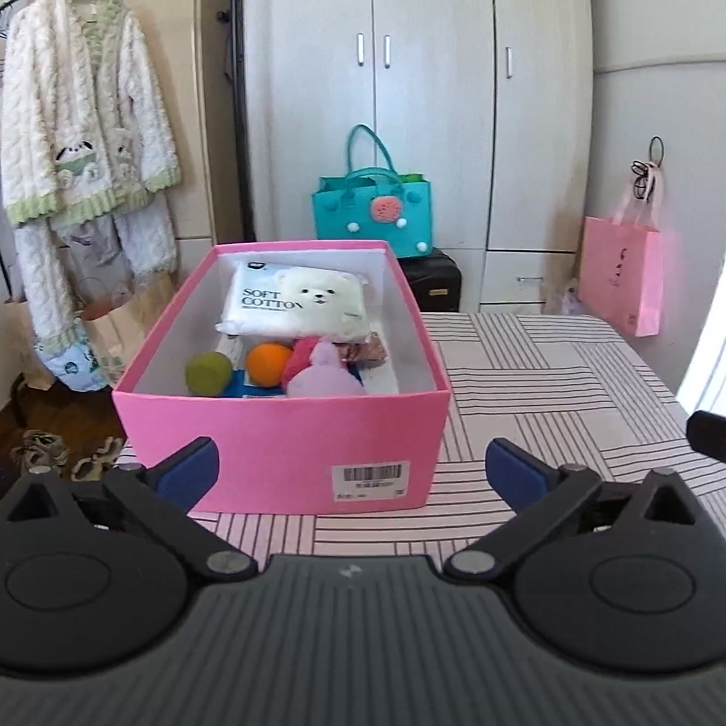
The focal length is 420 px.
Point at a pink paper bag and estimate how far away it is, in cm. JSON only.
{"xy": [620, 281], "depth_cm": 88.6}
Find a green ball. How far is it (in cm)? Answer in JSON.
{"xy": [207, 374], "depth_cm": 35.8}
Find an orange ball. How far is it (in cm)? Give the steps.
Position in the image: (266, 361)
Edges: (257, 386), (275, 343)
Apparent size = √((275 - 257)² + (386 - 343)²) = 47 px
Real size ≈ 4.2 cm
Depth = focal length · real size / apparent size = 420 · 4.2 / 47 = 37.5 cm
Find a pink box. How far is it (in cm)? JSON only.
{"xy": [285, 452], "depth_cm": 23.9}
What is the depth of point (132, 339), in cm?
106.0
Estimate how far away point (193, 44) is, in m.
0.95
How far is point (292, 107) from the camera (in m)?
0.99
